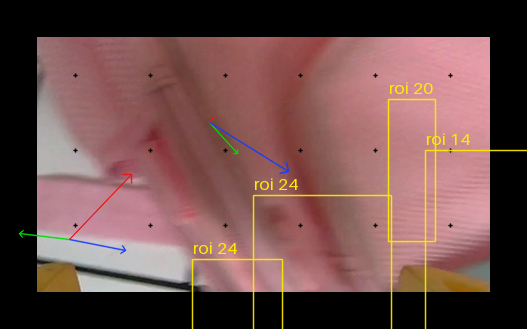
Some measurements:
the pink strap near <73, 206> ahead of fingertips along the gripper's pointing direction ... 11 cm
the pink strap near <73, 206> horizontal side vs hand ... Left
